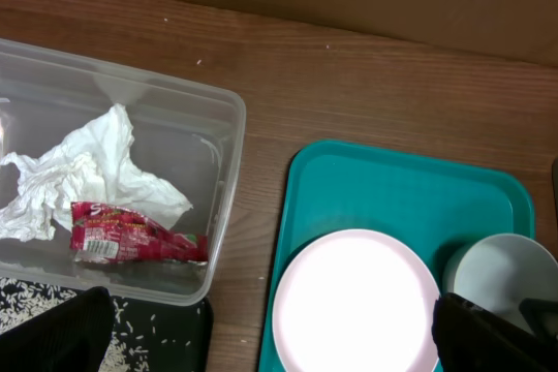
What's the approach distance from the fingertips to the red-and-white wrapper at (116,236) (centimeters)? around 20.2 centimeters
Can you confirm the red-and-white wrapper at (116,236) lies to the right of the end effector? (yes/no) no
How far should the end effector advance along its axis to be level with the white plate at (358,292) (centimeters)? around 21.2 centimeters
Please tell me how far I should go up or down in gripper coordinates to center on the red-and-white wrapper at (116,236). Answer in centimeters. down: 11.5 centimeters
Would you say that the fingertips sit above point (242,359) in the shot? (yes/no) yes
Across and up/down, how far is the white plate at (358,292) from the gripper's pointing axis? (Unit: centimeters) right: 9.3 centimeters, down: 19.7 centimeters
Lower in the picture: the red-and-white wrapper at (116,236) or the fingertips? the fingertips
